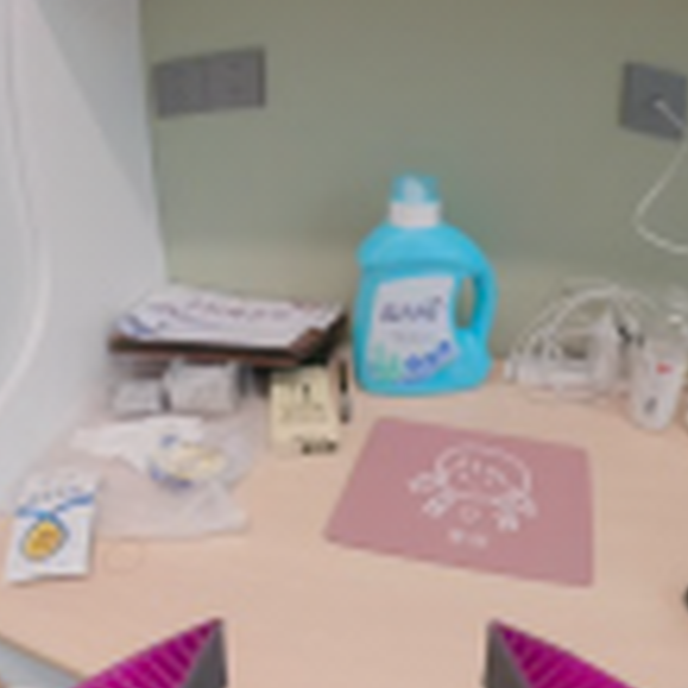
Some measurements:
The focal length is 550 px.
which of the pink mouse mat at (x=463, y=501) and the blue detergent bottle at (x=419, y=299) does the camera see from farther away
Reply in plain English.

The farther one is the blue detergent bottle.

From the camera's point of view, which is nearer: the surface at (x=142, y=154) or the surface at (x=438, y=9)? Reply in plain English.

The surface at (x=438, y=9), by the look of it.

Determine the distance from the blue detergent bottle at (x=419, y=299) to the pink mouse mat at (x=463, y=501). A rough figure will do. Reply in plain English.

About 10 inches apart.

Need depth of the surface at (x=527, y=154) from the camera. A rough figure will do. Reply in plain English.

I'd say 26 inches.

Where along the depth axis is the surface at (x=350, y=224), counting from the camera? A rough figure will do. Reply in plain English.

Roughly 30 inches from the viewpoint.

